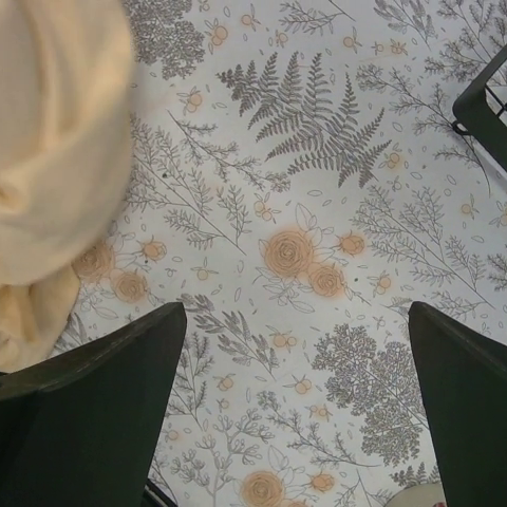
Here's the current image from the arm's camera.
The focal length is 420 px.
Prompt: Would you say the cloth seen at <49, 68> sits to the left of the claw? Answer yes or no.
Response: yes

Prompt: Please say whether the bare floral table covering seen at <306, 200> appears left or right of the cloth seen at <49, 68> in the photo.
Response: right

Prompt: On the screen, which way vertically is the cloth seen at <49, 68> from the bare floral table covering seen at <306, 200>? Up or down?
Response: up

